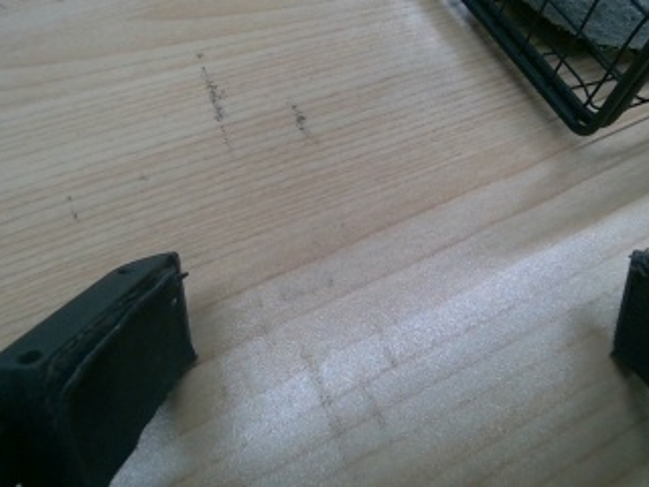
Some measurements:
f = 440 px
(1) Answer this for the image: the spot at pixel x=414, y=380 closer to the camera than the wooden table near x=260, y=112?
Solution: Yes
(2) How far away from the viewer does the spot at pixel x=303, y=181 sit?
Solution: 119mm
(3) From the camera, how far is the spot at pixel x=587, y=248?
Solution: 104mm
(4) Check: the spot at pixel x=396, y=98 nearer than 200mm to camera?
Solution: Yes
(5) distance from the wooden table near x=260, y=112 to the spot at pixel x=587, y=248?
Solution: 96mm
(6) What distance is there between the spot at pixel x=404, y=380 and the spot at pixel x=396, y=98?
Solution: 81mm
(7) What is the depth value of the spot at pixel x=222, y=244?
Solution: 112mm
(8) Depth to the spot at pixel x=404, y=380, please.
Solution: 94mm
